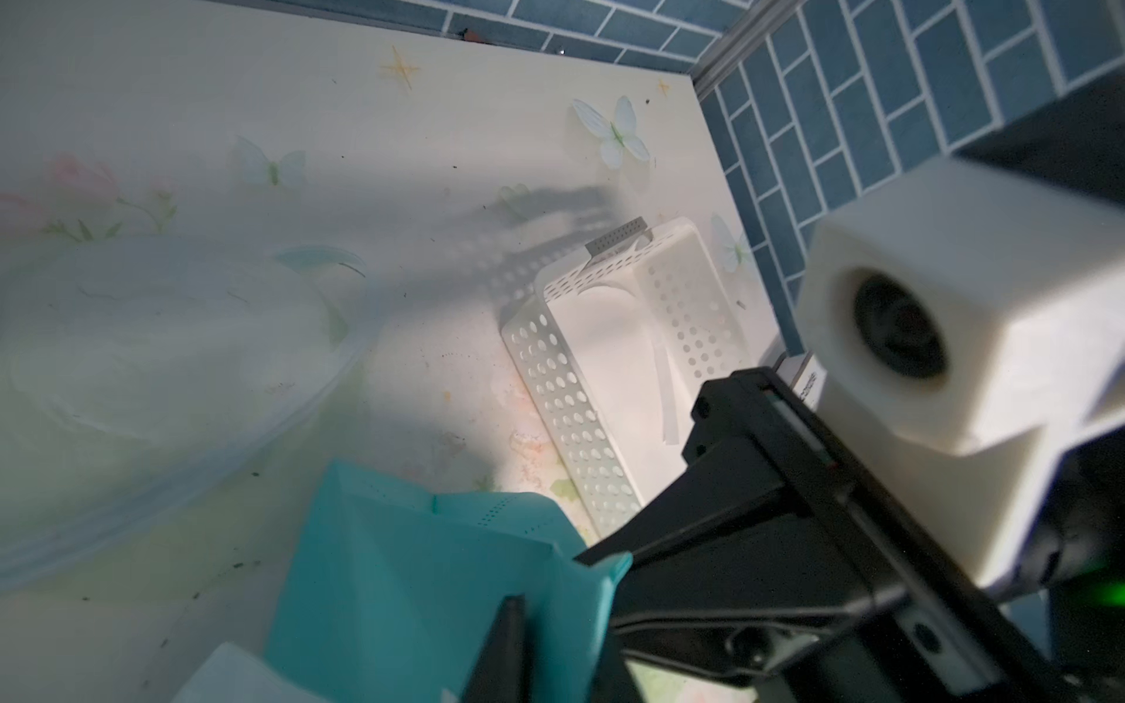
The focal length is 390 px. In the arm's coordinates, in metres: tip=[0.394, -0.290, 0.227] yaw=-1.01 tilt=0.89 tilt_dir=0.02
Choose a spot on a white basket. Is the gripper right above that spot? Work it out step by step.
White basket: pixel (548, 378)
Where the gripper would land: (383, 528)
Offset right in the picture ~ 0.105 m
Offset up in the picture ~ 0.103 m
Picture right, in the arm's axes = (cos(yaw), sin(yaw)) = (cos(-1.01), sin(-1.01)) = (0.532, -0.847)
Picture up, in the arm's axes = (-sin(yaw), cos(yaw)) = (0.847, 0.532)
Move = offset right * picture right + offset up * picture up = 0.105 * (0.532, -0.847) + 0.103 * (0.847, 0.532) = (0.143, -0.034) m
Target = tip + move = (0.394, -0.290) + (0.143, -0.034) = (0.537, -0.324) m
Distance to move = sqrt(0.143**2 + (-0.034)**2) = 0.147 m
Lined up (within 0.02 m)? 0.147 >= 0.02, so no
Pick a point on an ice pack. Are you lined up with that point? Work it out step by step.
Ice pack: pixel (158, 365)
Where the gripper would land: (383, 528)
Offset right in the picture ~ -0.130 m
Offset up in the picture ~ 0.089 m
Picture right, in the arm's axes = (cos(yaw), sin(yaw)) = (cos(-1.01), sin(-1.01)) = (0.532, -0.847)
Picture up, in the arm's axes = (-sin(yaw), cos(yaw)) = (0.847, 0.532)
Move = offset right * picture right + offset up * picture up = -0.130 * (0.532, -0.847) + 0.089 * (0.847, 0.532) = (0.006, 0.157) m
Target = tip + move = (0.394, -0.290) + (0.006, 0.157) = (0.400, -0.133) m
Distance to move = sqrt(0.006**2 + 0.157**2) = 0.157 m
Lined up (within 0.02 m)? 0.157 >= 0.02, so no
